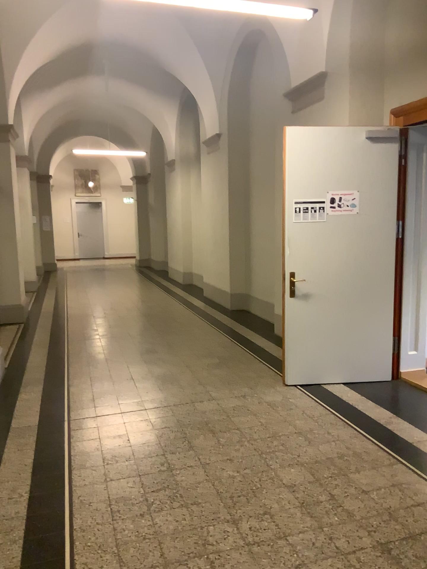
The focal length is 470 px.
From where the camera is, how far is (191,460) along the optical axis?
3074 mm

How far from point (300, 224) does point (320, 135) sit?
31.4 inches

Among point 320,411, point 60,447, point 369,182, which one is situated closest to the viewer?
point 60,447

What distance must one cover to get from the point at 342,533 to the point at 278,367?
2566 millimetres

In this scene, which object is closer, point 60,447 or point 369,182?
point 60,447

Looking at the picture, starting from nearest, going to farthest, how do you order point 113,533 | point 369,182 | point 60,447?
point 113,533, point 60,447, point 369,182

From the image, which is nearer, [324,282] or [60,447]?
[60,447]

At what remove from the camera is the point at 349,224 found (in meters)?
4.29

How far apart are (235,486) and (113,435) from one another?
1088mm

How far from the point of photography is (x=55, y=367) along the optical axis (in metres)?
4.97

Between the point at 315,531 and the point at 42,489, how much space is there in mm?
1566

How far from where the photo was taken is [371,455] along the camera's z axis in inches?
121

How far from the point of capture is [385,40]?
436 cm

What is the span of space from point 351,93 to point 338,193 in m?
1.11

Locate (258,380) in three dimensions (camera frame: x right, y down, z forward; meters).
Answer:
(0.44, 0.99, 4.58)

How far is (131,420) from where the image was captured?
12.1ft

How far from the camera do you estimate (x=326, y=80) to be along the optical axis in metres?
4.83

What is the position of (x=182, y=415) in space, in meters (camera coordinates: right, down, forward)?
(-0.24, 1.10, 3.77)

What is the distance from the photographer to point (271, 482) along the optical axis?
110 inches

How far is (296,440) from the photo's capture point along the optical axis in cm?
331

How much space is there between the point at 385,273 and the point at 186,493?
2743mm

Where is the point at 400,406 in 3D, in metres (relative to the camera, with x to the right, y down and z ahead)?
(1.52, 1.04, 3.83)
